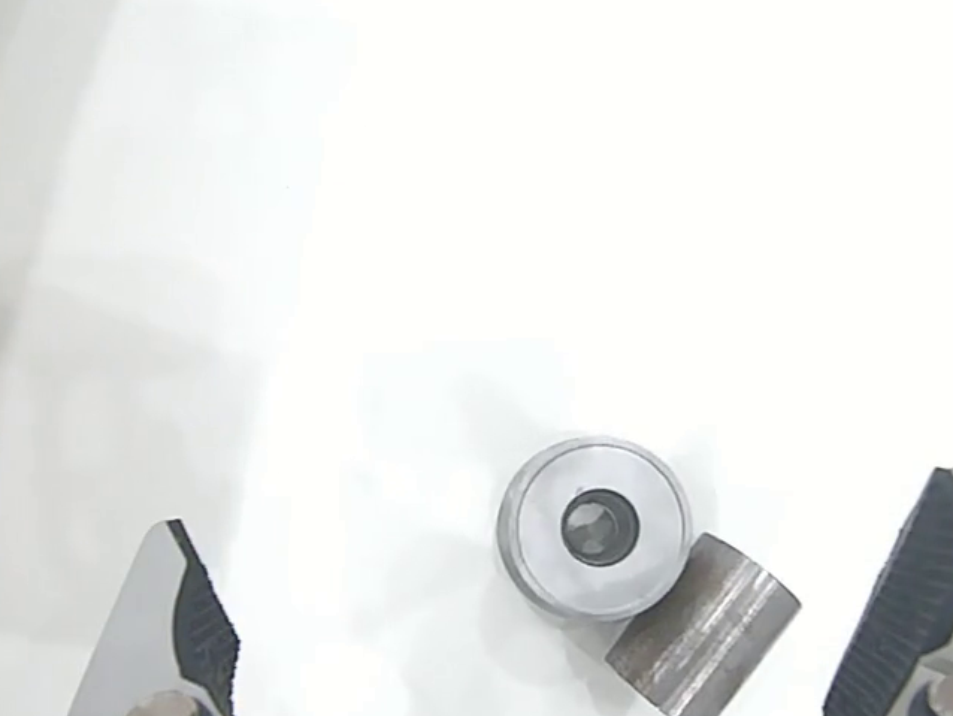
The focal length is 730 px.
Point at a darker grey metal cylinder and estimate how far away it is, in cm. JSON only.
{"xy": [704, 633], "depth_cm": 20.7}
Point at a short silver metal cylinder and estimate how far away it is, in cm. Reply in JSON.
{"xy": [590, 547], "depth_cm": 19.1}
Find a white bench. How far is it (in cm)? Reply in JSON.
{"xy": [545, 32], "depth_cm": 25.3}
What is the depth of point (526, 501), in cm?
18.5
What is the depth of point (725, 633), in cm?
20.7
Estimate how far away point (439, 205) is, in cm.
24.9
